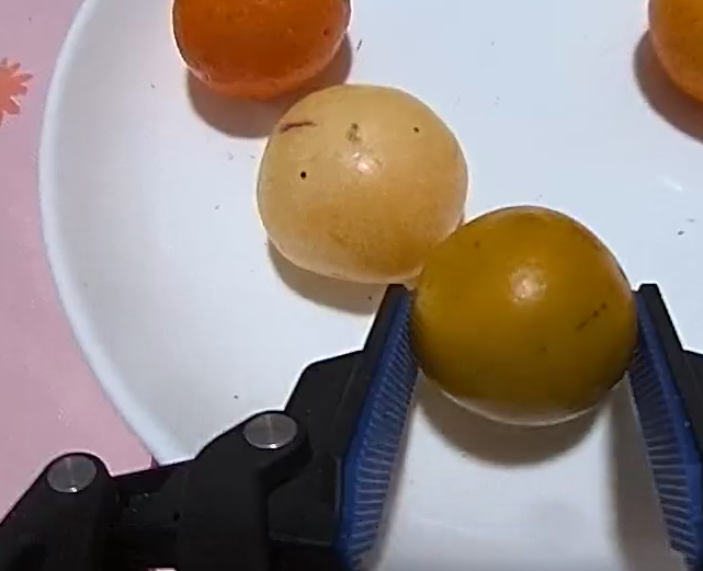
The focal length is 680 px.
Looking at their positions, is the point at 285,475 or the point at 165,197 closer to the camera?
the point at 285,475

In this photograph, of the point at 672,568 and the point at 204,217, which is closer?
the point at 672,568

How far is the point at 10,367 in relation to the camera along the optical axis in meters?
0.165

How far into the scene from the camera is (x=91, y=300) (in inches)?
5.03

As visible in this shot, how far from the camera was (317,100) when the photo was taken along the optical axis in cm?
13.1

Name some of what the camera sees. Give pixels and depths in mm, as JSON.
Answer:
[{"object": "pale yellow fruit", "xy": [361, 182], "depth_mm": 125}, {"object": "yellow-orange fruit", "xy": [525, 313], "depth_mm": 98}]

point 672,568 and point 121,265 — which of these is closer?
point 672,568

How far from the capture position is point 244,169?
167mm

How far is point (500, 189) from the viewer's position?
156mm

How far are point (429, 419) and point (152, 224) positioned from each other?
0.076 meters

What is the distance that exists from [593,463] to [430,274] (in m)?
0.053

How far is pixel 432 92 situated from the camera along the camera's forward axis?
0.558ft

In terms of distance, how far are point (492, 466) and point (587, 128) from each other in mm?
88

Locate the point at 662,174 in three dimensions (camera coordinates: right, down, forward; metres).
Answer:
(0.075, -0.026, 0.149)

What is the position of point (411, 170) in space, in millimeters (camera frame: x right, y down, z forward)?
(11, -22, 127)

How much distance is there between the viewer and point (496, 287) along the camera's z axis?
0.100 meters

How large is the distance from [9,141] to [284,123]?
0.387 ft

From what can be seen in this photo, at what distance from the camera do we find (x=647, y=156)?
15.2cm
